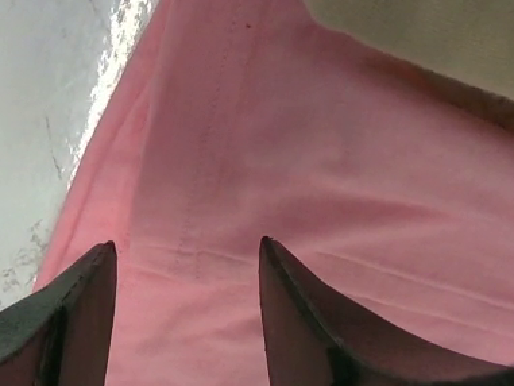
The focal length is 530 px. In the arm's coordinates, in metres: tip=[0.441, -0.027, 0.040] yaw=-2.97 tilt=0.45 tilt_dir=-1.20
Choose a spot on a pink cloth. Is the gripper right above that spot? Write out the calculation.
Pink cloth: pixel (254, 124)
Where the gripper would land: (194, 210)
Gap right in the picture ≈ 0.018 m
Gap up in the picture ≈ 0.030 m
Picture right, in the arm's axes = (cos(yaw), sin(yaw)) = (cos(-2.97), sin(-2.97)) = (-0.985, -0.171)
Picture up, in the arm's axes = (-sin(yaw), cos(yaw)) = (0.171, -0.985)
Move = gap right × picture right + gap up × picture up = 0.018 × (-0.985, -0.171) + 0.030 × (0.171, -0.985) = (-0.013, -0.033) m
Target = tip + move = (0.441, -0.027) + (-0.013, -0.033) = (0.428, -0.060) m
Distance to move = √((-0.013)² + (-0.033)²) = 0.035 m
Lined up (within 0.02 m)? 0.035 ≥ 0.02, so no
